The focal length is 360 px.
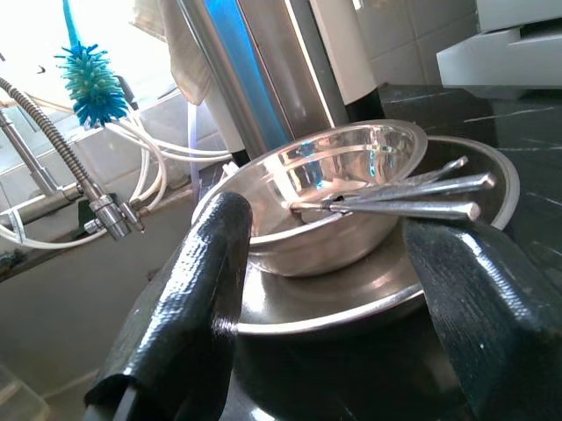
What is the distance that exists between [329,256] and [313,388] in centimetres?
6.5

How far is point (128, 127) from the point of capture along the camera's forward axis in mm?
414

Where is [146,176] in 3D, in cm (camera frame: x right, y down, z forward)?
(-20.2, -3.9, 52.8)

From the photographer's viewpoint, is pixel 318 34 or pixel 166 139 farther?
pixel 166 139

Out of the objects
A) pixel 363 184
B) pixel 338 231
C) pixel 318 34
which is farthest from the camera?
pixel 318 34

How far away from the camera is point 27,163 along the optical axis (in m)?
0.49

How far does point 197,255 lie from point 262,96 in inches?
10.94

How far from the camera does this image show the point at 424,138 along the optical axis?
0.615 ft

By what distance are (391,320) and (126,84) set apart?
545 mm

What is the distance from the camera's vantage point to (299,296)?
189 millimetres

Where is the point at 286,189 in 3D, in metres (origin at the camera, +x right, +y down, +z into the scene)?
(0.004, -0.009, 0.257)

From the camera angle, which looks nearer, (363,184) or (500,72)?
(363,184)

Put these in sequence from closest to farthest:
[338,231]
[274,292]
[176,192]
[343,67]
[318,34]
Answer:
[338,231] → [274,292] → [318,34] → [343,67] → [176,192]

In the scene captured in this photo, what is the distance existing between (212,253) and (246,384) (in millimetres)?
112

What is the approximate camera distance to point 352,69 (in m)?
0.41

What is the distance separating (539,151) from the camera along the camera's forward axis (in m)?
0.23

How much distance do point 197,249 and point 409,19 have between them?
605 millimetres

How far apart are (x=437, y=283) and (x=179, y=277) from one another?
0.06 m

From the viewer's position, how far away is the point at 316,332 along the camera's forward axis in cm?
13.5

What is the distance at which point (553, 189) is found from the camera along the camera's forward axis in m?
0.19

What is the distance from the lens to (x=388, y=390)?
123 millimetres

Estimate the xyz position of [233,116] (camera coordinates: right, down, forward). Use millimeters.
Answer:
(-47, -85, 346)
